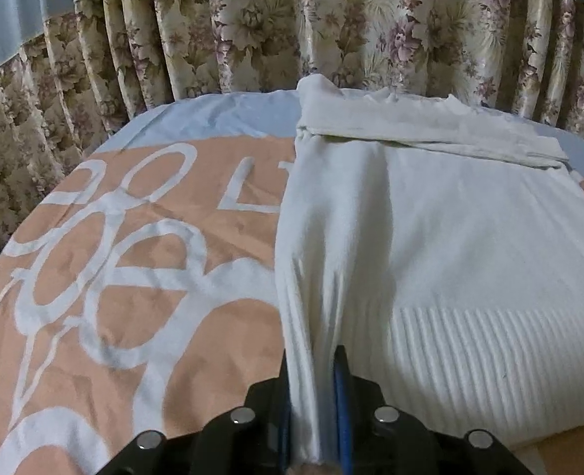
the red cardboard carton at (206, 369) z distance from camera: no red cardboard carton in this image
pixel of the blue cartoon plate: no blue cartoon plate in view
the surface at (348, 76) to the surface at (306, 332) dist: 80.7 cm
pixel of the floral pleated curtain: (311, 21)
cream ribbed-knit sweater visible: yes
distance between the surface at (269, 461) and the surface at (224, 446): 1.2 cm
